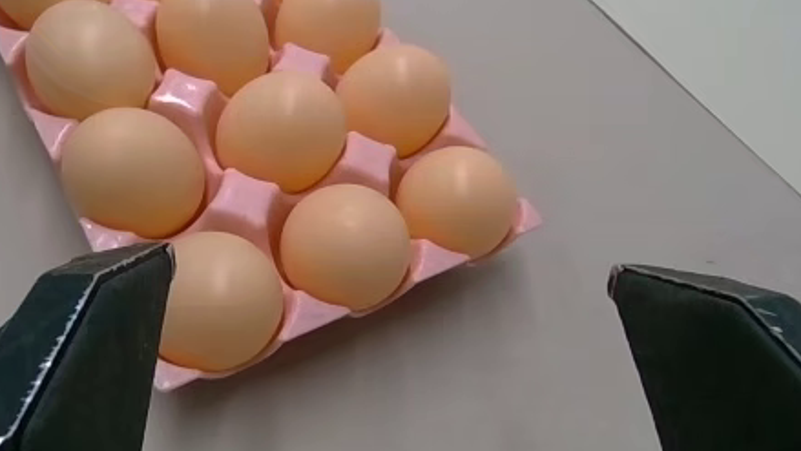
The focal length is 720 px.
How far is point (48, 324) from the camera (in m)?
0.068
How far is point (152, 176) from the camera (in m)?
0.209
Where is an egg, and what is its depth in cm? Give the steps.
Position in the image: (223, 309)
Endpoints: (215, 370), (234, 236)
Span in pixels = sqrt((234 - 215)**2 + (370 - 236)**2) = 135 px
Actual span ~ 3.7 cm
Distance from the camera = focal length * actual span / span in pixels = 720 * 3.7 / 135 = 19.7 cm
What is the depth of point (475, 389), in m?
0.227
